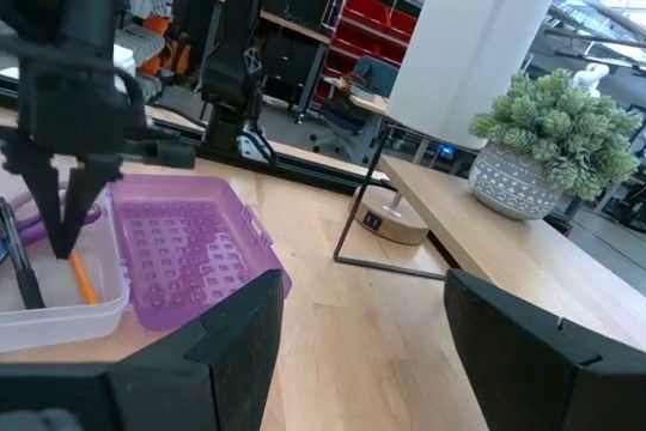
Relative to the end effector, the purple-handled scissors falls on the left.
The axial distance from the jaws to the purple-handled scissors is 8 inches.
